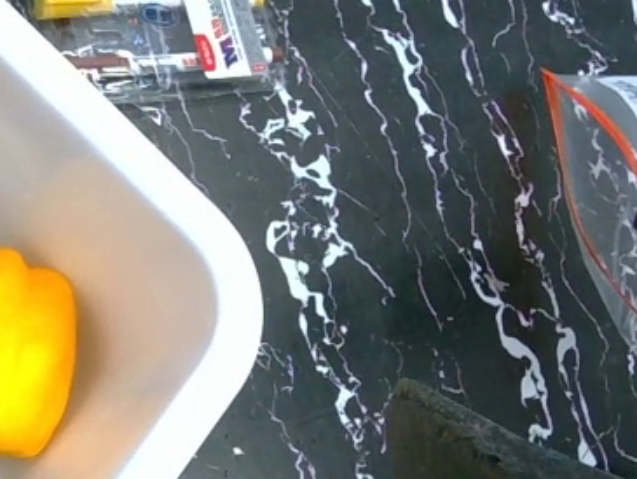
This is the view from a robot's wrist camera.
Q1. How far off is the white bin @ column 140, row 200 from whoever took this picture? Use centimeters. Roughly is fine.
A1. 25

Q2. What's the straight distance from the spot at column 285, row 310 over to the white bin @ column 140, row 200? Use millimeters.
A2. 194

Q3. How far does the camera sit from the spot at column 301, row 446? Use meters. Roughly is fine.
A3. 0.41

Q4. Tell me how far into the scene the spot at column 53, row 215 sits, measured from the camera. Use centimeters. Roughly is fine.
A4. 29

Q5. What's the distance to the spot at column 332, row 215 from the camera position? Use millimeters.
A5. 463

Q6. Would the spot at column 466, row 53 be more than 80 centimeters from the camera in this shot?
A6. No.

